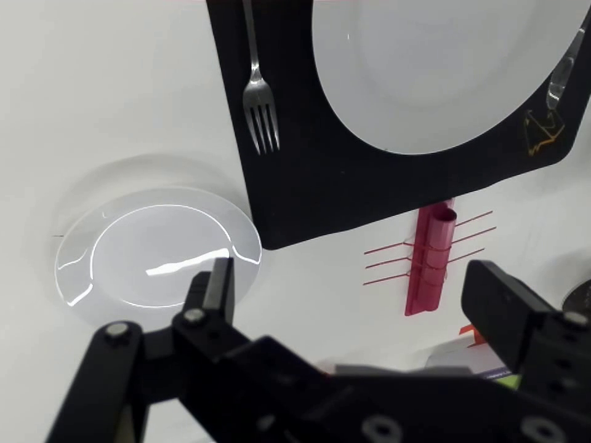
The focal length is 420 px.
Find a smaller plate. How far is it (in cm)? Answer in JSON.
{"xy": [154, 231], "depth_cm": 38.5}
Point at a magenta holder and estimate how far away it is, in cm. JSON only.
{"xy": [431, 264], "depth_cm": 49.8}
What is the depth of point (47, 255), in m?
0.371
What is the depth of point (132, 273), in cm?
40.5
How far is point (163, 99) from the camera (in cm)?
31.9
